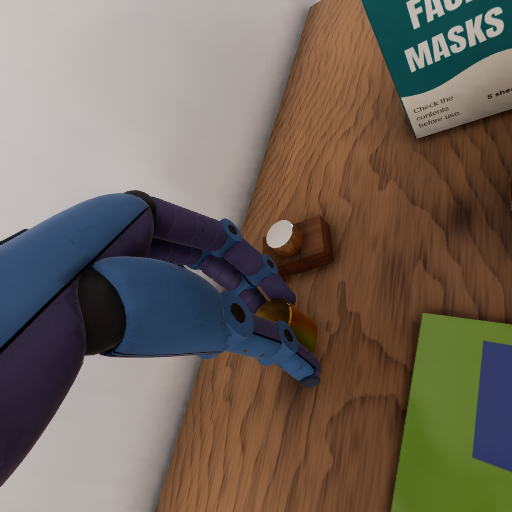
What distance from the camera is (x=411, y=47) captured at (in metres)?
0.19

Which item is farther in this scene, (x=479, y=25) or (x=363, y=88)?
(x=363, y=88)

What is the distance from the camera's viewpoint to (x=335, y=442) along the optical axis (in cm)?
18.8

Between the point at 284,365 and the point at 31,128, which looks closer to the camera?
the point at 284,365

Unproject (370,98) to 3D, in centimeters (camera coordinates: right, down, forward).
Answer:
(10.5, -14.4, 29.9)

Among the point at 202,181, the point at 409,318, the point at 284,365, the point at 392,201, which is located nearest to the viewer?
the point at 284,365

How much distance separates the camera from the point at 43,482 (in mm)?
192

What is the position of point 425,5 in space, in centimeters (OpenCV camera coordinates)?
(8.8, -13.0, 17.0)

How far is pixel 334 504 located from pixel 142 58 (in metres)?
0.33

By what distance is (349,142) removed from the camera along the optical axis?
0.29 metres

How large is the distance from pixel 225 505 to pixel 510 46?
321 mm

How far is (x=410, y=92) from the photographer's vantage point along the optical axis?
214 millimetres

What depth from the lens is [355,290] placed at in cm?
22.3

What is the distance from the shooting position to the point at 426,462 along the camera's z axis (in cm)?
15.4

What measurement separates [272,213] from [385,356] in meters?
0.17

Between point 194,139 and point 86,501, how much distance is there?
10.98 inches

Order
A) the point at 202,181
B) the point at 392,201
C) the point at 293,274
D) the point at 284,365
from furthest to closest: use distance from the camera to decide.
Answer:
the point at 202,181
the point at 293,274
the point at 392,201
the point at 284,365

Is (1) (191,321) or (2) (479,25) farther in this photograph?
(2) (479,25)

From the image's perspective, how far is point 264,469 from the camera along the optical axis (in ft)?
0.68

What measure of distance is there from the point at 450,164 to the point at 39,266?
242 millimetres

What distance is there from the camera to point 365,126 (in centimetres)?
28.7

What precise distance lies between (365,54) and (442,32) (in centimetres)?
17.3

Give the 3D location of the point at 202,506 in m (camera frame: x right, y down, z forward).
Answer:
(-0.036, 0.169, 0.221)
